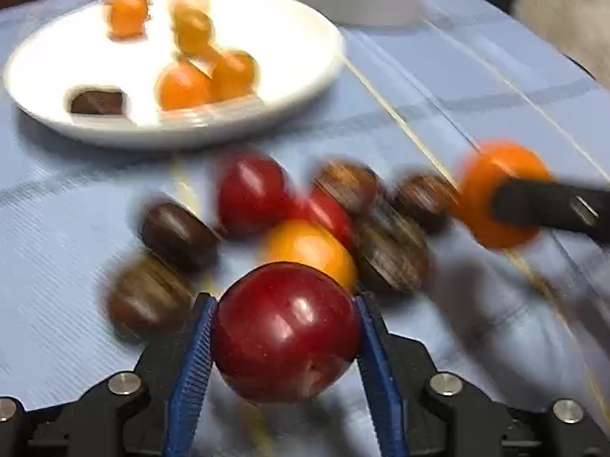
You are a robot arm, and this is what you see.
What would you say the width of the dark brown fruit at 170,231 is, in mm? 22 millimetres
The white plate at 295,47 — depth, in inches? Approximately 13.2 inches.
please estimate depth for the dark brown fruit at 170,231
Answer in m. Estimated at 0.160 metres.
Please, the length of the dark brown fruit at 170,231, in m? 0.035 metres.
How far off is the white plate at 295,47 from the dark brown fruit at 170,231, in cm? It comes to 23.2 centimetres.
